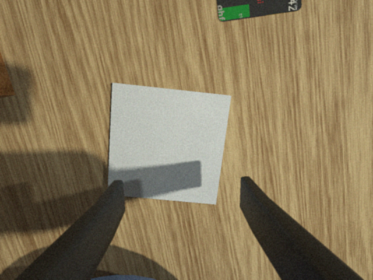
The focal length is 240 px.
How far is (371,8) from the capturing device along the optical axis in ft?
0.506

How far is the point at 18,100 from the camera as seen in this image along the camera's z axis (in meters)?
0.162

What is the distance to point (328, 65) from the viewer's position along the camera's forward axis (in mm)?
161

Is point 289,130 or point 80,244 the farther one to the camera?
point 289,130

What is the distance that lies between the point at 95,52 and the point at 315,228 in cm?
20.8

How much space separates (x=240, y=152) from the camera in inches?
6.78

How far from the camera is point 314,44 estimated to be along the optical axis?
0.158m

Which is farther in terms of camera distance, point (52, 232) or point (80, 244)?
point (52, 232)

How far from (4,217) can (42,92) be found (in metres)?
0.101

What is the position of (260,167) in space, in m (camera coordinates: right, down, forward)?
(0.055, 0.020, 0.175)

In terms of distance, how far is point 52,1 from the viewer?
15.0 centimetres

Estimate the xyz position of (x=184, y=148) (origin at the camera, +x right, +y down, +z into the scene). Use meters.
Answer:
(-0.001, 0.006, 0.168)

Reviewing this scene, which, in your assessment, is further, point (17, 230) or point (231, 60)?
point (17, 230)

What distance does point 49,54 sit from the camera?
15.6 cm

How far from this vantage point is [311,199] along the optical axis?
0.181 m

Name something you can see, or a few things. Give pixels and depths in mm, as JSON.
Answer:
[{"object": "tile", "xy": [167, 142], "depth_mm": 167}]

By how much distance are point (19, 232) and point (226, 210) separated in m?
0.160

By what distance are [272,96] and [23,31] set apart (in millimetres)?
171
